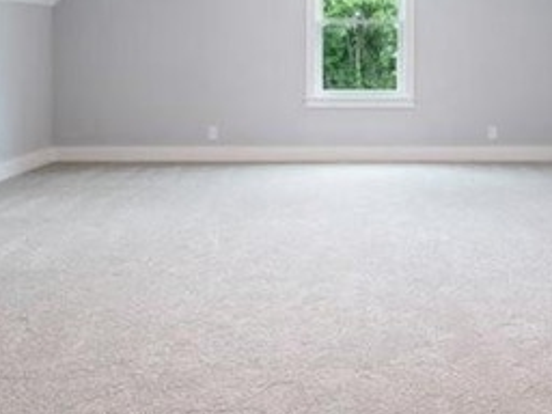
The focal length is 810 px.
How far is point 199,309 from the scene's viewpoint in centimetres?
350

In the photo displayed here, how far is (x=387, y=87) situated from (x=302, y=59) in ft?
2.89

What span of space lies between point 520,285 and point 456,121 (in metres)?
4.20

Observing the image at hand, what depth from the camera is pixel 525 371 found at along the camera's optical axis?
275 centimetres

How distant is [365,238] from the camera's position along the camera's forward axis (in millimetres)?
4719

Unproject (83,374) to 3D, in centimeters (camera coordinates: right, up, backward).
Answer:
(-63, -54, -284)

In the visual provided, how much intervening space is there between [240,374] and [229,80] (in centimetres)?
531

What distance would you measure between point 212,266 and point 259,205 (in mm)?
1586

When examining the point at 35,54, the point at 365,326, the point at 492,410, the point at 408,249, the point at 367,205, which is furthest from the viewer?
the point at 35,54

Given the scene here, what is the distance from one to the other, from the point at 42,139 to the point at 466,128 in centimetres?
406

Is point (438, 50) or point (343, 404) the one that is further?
point (438, 50)

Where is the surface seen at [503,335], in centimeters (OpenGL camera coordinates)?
(86, -48, -310)

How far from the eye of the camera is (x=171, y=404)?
260 centimetres

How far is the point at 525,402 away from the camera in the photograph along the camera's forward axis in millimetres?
2526

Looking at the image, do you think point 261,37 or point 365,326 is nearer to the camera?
point 365,326

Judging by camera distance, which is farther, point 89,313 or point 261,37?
point 261,37

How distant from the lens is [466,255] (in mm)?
4278

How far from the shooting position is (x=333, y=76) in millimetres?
7875

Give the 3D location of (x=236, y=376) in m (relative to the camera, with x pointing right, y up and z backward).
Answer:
(-0.12, -0.54, -2.79)

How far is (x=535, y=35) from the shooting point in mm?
7490

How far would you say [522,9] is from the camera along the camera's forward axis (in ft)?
24.5

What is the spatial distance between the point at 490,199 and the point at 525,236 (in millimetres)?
1169

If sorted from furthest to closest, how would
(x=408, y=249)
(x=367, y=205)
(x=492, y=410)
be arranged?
1. (x=367, y=205)
2. (x=408, y=249)
3. (x=492, y=410)
